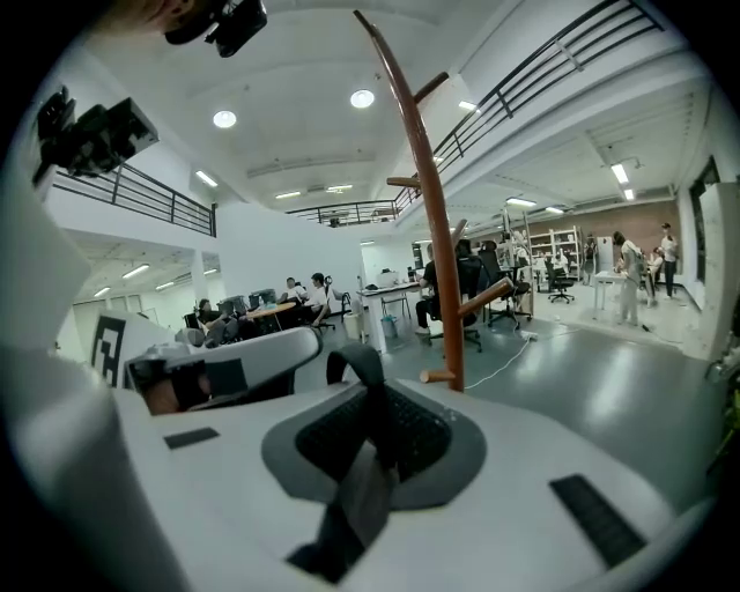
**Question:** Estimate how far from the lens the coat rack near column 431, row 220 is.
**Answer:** 0.26 meters

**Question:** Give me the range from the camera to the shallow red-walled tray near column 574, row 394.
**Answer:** not visible

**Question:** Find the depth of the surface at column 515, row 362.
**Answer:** 1.36 meters

